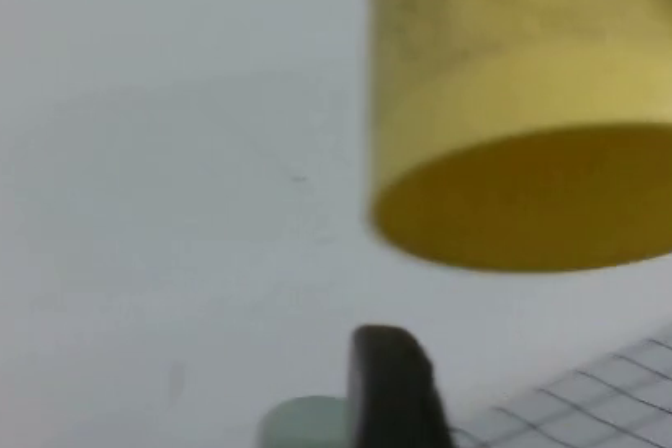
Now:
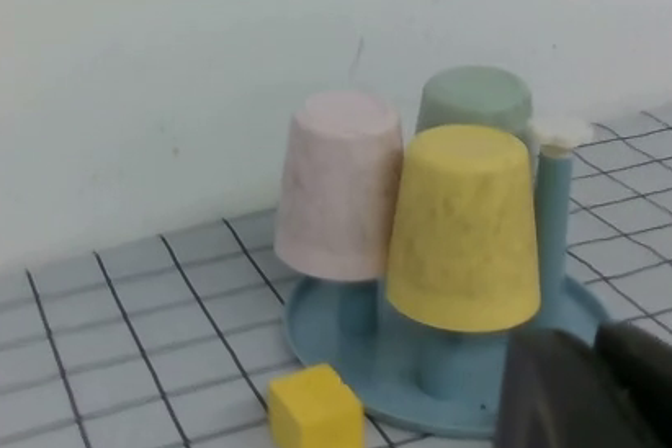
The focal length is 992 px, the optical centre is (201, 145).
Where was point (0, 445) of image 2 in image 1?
out of view
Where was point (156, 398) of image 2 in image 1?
out of view
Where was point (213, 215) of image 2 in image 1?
out of view
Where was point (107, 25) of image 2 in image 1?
out of view
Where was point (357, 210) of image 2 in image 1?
out of view
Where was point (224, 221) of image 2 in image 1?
out of view
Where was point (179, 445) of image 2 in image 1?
out of view
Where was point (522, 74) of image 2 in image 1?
hidden
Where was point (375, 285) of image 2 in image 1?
out of view
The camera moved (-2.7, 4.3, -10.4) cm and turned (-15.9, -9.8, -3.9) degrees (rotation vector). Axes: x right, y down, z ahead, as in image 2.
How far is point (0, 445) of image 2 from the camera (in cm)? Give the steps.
Match in image 1: out of view, so can't triangulate
Estimated depth ≈ 50.4 cm
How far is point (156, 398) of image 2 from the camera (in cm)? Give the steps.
Match in image 1: out of view, so can't triangulate
Estimated depth ≈ 53.3 cm
